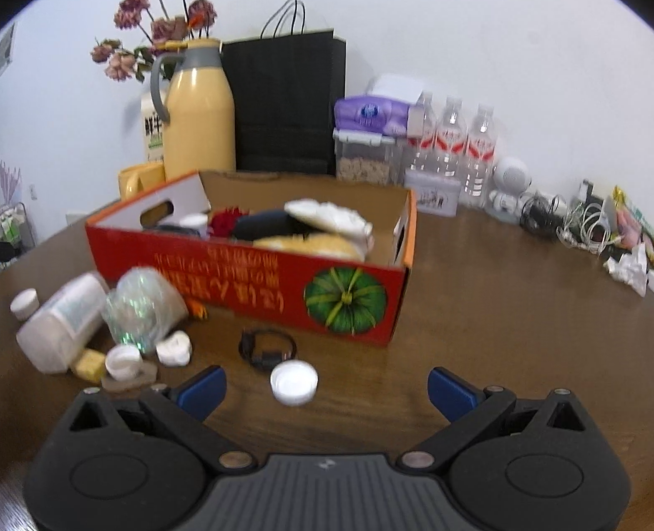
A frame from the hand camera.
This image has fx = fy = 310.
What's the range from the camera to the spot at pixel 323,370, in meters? Around 0.205m.
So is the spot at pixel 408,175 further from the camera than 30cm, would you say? Yep
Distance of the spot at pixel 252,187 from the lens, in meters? Close to 0.438m.
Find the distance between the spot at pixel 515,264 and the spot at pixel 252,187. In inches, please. Best guess: 15.5in.
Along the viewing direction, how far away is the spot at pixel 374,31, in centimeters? Maybe 50.7cm.
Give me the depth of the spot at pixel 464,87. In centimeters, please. I'd say 51.5cm.
